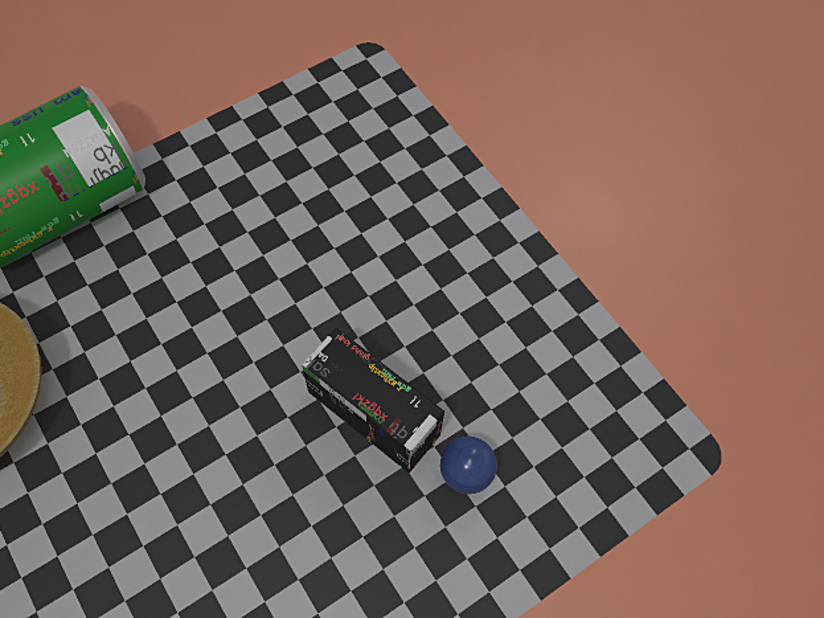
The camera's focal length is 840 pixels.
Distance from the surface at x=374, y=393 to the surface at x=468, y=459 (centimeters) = 6
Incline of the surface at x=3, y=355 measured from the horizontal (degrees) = 37
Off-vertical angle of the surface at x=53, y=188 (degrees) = 35
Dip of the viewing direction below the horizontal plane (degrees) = 64
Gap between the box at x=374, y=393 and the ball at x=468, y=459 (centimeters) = 1
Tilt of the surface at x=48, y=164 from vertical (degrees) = 56
